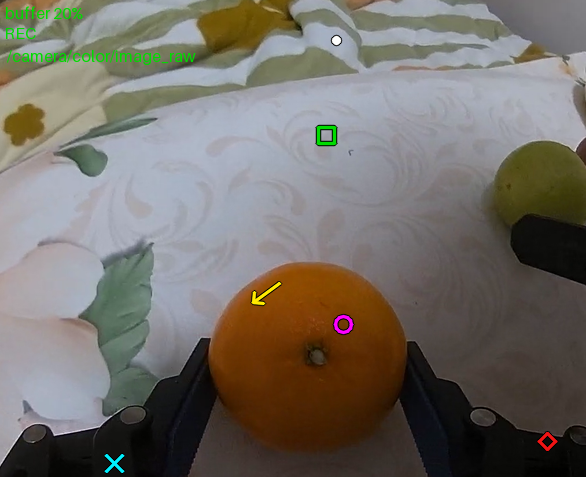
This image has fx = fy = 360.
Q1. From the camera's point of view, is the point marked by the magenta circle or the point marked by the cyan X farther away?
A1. the point marked by the magenta circle

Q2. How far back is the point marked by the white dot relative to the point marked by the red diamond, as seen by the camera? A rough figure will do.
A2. 37cm

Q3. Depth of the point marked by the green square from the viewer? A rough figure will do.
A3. 18cm

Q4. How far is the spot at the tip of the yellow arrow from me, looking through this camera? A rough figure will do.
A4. 9cm

